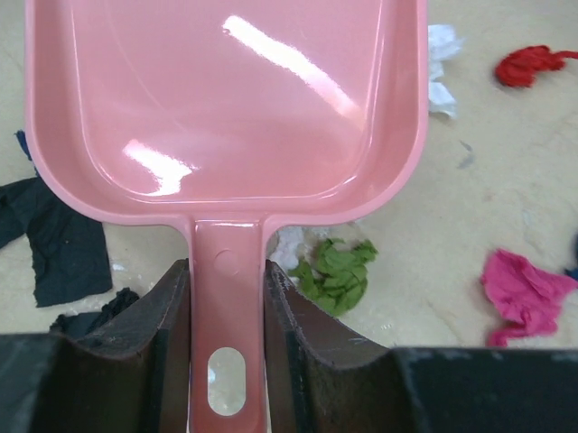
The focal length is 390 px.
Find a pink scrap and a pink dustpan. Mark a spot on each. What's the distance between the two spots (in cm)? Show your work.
Pink scrap: pixel (526, 292), depth ≈ 24.8 cm
Pink dustpan: pixel (226, 115), depth ≈ 15.5 cm
Gap in the image plane ≈ 21.0 cm
Depth gap = 24.8 - 15.5 = 9.3 cm
Straight-line distance = sqrt(gap in the image plane^2 + depth gap^2) = sqrt(21.0^2 + 9.3^2) = 23.0 cm
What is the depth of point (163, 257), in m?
0.271
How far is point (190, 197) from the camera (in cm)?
15.6
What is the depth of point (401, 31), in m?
0.144
